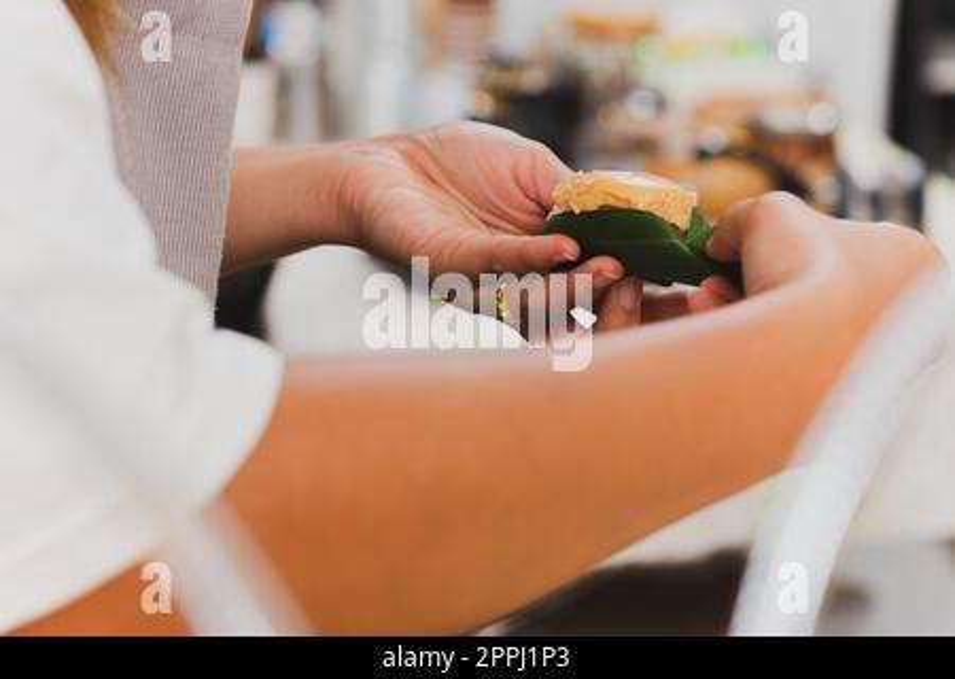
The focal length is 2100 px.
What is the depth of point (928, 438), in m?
0.943
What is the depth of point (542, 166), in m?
1.052
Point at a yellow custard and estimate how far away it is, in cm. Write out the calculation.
Location: (627, 196)
Endpoints: (554, 189), (695, 202)
Span in the image = √((695 − 554)² + (202 − 189)²) = 142 px
Physical span ≈ 6.5 cm
Depth = focal length × physical span / span in the image = 2100 × 6.5 / 142 = 96.1 cm
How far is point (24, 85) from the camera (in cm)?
78.1
